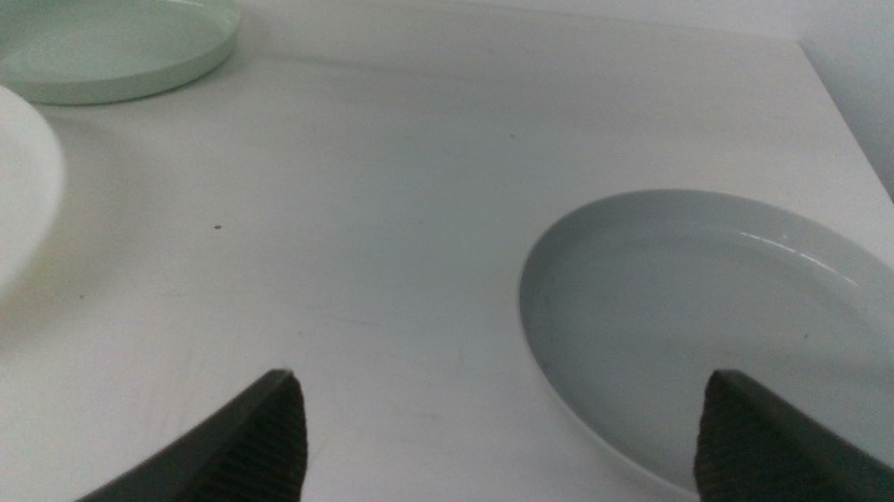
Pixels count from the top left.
The distance between the lens and the white bowl located at (22, 193) is 34.8 cm.
Looking down the gripper's axis, the fingertips are behind the grey bowl located at (723, 324) by 17.2 cm.
Relative to the gripper, the white bowl located at (22, 193) is on the left.
In this image, the grey bowl located at (723, 324) sits on the gripper's right.
